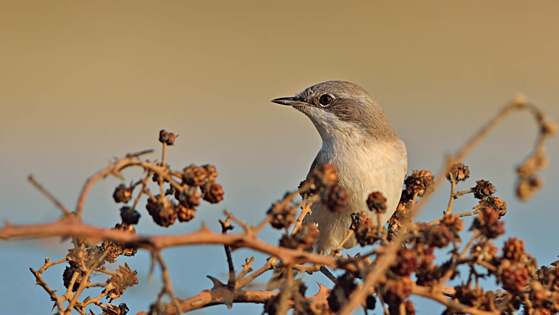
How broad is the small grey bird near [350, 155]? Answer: roughly 3.5 cm
